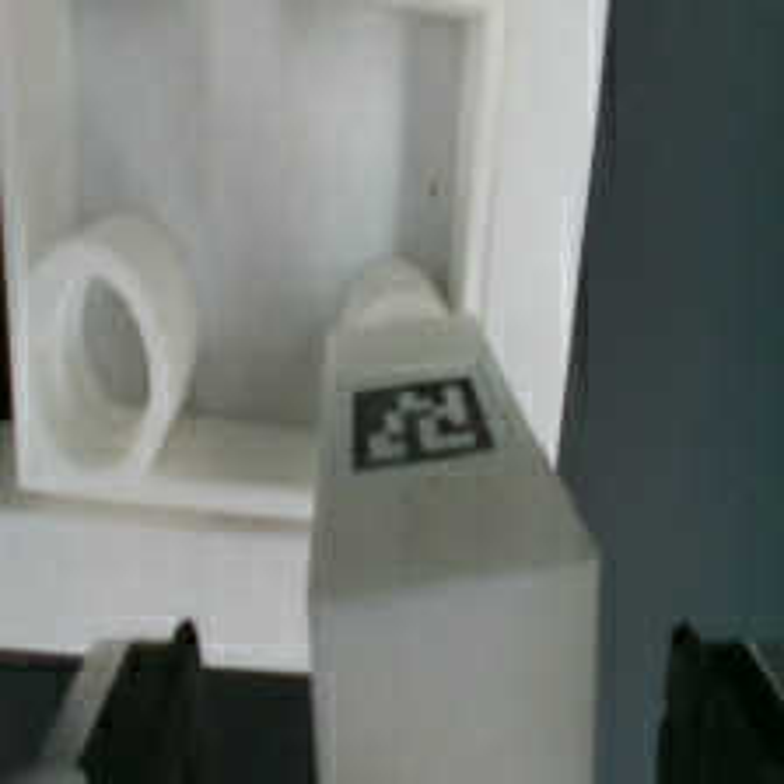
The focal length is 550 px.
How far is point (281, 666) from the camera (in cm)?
13.4
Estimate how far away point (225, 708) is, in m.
0.167
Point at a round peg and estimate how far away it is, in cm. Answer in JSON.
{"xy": [124, 344], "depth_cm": 14.3}
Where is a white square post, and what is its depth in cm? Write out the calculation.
Position in the image: (439, 526)
Opposite edges: (313, 551), (593, 551)
Size in pixels = 593 - 313 = 280 px
Real size ≈ 3.1 cm
Depth = focal length × real size / size in pixels = 550 × 3.1 / 280 = 6.1 cm
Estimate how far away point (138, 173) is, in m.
0.139
